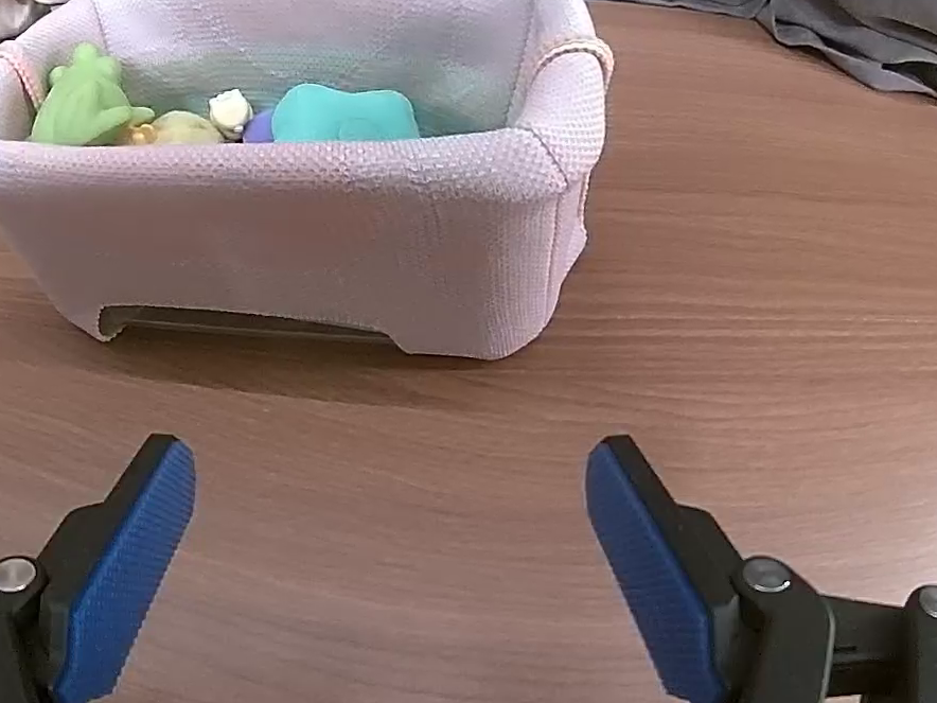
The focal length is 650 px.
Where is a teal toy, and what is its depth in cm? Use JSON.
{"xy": [312, 112], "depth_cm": 25.2}
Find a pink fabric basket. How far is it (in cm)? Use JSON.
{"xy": [447, 242], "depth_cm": 18.6}
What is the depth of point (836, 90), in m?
0.377
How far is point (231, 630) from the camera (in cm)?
18.1
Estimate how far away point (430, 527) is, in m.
0.204
